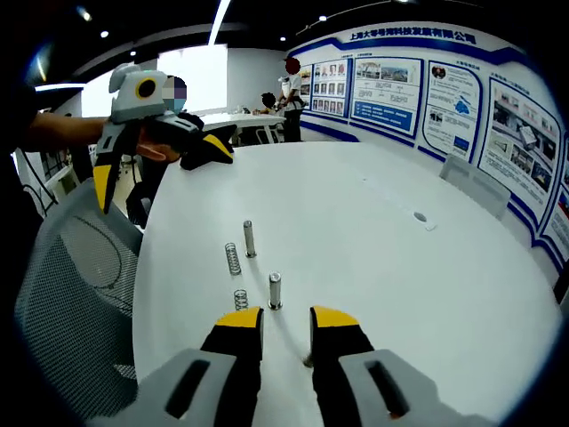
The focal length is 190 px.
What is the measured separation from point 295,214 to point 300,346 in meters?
0.244

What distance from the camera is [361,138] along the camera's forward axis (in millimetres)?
2486

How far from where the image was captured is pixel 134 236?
0.889 ft

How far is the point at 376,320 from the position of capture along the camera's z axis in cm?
18.6

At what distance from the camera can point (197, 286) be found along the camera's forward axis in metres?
0.217

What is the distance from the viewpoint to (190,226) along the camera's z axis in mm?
318

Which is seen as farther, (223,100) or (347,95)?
(223,100)

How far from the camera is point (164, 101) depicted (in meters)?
0.165

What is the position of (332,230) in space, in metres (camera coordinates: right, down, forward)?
(0.078, 0.019, 0.327)

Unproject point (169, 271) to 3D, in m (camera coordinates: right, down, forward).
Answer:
(-0.174, 0.076, 0.229)

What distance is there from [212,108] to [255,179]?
14.325 feet

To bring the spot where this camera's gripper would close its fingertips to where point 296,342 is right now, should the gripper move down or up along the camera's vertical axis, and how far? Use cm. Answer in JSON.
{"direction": "down", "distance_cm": 6.7}

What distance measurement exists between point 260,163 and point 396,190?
443 mm

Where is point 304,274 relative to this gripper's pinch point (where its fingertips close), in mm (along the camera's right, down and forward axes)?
(18, 12, 121)

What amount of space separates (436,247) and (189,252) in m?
0.463

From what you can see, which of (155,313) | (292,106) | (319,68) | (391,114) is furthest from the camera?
(319,68)

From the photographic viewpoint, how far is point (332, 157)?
697 mm

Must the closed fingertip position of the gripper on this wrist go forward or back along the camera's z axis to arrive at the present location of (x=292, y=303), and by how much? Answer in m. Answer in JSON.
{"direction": "forward", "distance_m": 0.084}

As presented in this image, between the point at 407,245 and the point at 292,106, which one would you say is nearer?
the point at 407,245

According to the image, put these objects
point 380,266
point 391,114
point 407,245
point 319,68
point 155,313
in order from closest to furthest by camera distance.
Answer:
point 155,313
point 380,266
point 407,245
point 391,114
point 319,68

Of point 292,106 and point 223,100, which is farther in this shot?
point 223,100

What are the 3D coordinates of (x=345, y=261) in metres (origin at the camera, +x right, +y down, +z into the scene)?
(0.086, 0.063, 0.268)

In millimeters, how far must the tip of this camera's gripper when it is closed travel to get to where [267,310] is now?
90

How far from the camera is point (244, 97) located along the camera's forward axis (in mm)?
3752

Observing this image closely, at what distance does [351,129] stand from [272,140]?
135.3 centimetres

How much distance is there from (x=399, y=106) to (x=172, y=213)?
251.4 cm

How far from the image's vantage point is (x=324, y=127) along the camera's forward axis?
319.7 centimetres
